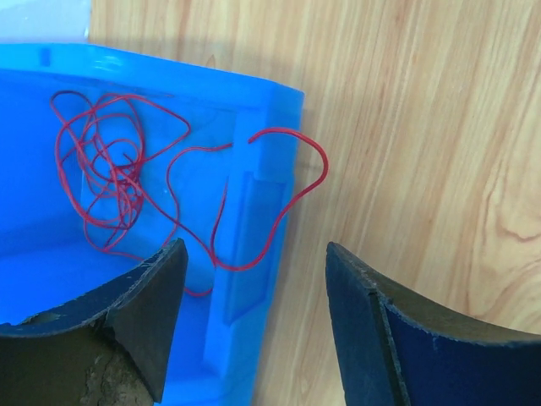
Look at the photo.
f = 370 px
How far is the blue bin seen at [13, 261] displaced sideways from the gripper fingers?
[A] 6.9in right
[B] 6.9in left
B
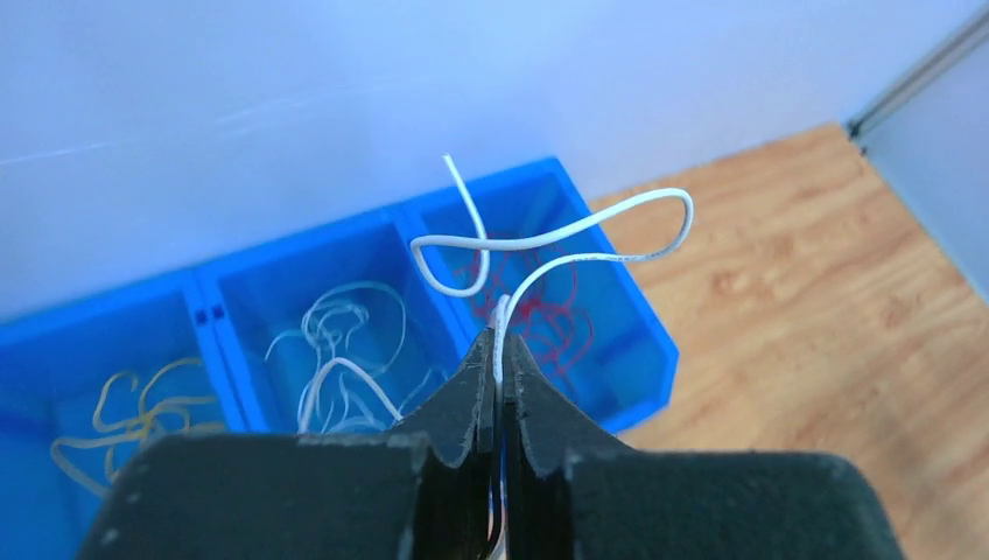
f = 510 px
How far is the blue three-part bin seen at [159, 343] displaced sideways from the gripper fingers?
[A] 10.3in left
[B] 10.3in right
A
